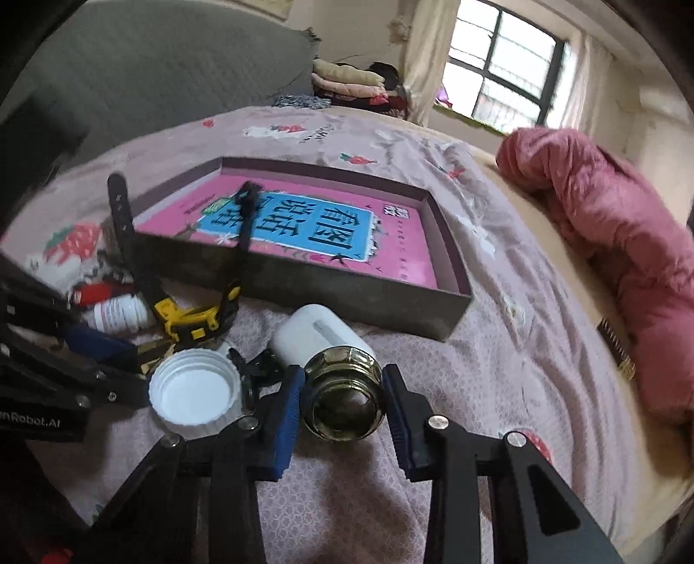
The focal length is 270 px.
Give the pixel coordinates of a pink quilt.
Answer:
[615, 242]

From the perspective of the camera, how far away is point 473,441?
70 millimetres

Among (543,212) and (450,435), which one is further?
(543,212)

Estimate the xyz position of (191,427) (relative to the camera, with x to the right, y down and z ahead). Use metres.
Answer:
(-0.070, 0.057, 0.098)

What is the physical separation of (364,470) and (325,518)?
3.1cm

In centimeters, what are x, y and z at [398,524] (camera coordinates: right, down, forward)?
(2.5, 10.1, 8.9)

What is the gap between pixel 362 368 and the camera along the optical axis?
11.2 cm

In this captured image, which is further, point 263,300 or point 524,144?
point 524,144

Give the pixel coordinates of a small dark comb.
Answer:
[615,347]

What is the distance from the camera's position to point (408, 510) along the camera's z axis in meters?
0.09

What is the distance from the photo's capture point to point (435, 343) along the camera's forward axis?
16.2 centimetres

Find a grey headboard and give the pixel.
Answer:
(152, 65)

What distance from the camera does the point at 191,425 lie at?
0.10 meters

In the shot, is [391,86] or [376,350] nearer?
[376,350]

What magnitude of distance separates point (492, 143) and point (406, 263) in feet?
9.77

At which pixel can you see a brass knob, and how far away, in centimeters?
(344,392), 10.2 centimeters

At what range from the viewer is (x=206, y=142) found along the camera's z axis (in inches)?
17.20

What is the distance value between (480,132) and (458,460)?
3106 millimetres

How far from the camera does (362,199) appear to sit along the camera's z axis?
0.32 metres

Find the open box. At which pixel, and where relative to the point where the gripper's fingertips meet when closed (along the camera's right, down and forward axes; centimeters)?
(369, 299), offset (1.4, -3.9, 3.1)

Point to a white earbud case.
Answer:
(319,339)

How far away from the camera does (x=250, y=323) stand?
161mm

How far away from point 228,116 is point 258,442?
35.40 inches
